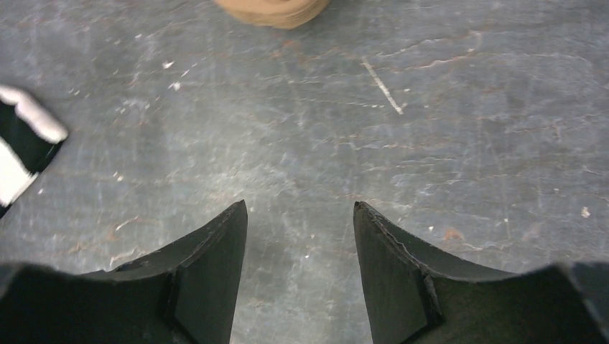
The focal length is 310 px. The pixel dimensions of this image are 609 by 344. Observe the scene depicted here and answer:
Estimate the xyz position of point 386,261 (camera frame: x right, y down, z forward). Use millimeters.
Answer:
(25, 26, 92)

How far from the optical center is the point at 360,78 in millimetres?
312

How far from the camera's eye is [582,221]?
0.299m

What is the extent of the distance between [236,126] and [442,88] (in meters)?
0.214

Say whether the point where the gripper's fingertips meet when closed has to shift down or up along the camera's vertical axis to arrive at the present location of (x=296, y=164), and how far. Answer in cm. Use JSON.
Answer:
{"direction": "up", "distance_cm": 2.6}

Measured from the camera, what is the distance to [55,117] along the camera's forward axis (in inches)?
14.34

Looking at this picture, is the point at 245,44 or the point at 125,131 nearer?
the point at 245,44

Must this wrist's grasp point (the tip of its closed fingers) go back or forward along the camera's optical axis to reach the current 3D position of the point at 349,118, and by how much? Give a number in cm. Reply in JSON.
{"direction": "forward", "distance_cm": 16.9}

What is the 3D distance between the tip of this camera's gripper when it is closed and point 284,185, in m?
0.187

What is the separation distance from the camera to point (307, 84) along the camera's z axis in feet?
1.051

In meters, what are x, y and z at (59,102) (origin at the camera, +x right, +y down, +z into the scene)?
(-0.286, -0.084, 0.361)

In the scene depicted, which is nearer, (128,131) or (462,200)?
(462,200)

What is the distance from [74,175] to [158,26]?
0.665 ft

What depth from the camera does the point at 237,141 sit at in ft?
1.106

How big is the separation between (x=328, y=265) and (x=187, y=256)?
0.901ft

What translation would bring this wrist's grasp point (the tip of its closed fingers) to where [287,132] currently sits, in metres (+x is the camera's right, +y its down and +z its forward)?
(-0.015, -0.059, 0.179)

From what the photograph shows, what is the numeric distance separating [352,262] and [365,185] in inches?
3.33

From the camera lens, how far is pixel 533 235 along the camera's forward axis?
306mm

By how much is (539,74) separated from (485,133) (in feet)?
0.233

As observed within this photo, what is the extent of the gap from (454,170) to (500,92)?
8.6cm

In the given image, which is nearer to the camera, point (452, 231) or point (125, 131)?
point (452, 231)

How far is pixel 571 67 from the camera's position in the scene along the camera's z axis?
11.26 inches

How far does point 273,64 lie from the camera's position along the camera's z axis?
323mm

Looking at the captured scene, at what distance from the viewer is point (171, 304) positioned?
0.064 metres

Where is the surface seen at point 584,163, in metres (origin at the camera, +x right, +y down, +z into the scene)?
(0.268, -0.009, 0.293)
